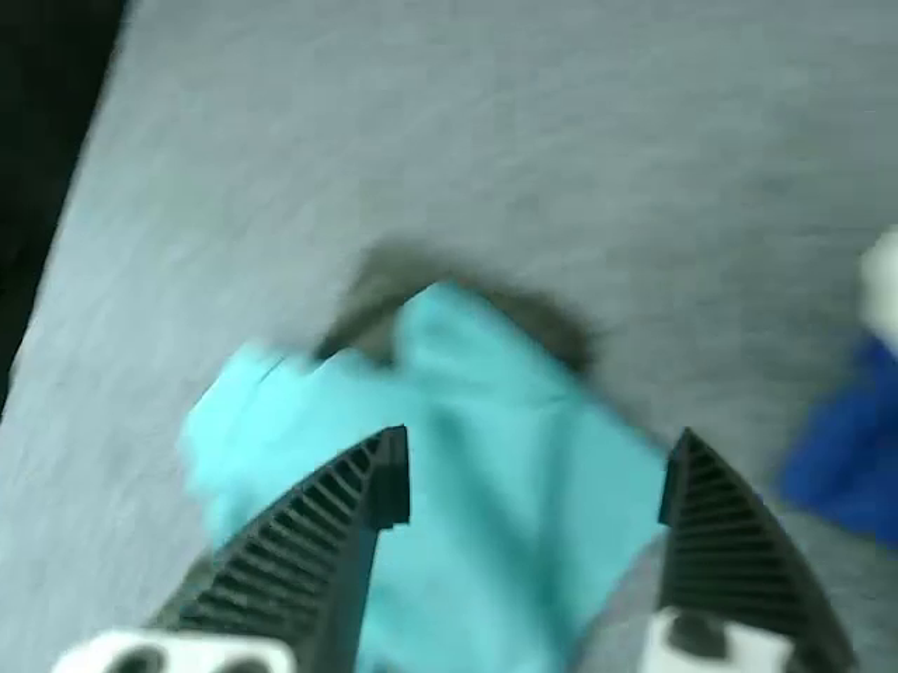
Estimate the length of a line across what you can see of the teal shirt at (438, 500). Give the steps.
Actual size ≈ 21.7 cm
Endpoints: (254, 344), (585, 625)
Apparent size = √((585 - 254)² + (625 - 344)²) = 434 px
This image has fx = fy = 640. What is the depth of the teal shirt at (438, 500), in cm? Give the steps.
Depth = focal length · actual size / apparent size = 640 · 21.7 / 434 = 32.0 cm
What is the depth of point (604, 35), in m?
0.33
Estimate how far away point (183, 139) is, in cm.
38.0
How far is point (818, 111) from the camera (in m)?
0.31
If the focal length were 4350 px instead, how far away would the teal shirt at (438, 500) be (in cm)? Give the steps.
Depth = focal length · actual size / apparent size = 4350 · 21.7 / 434 = 217.5 cm
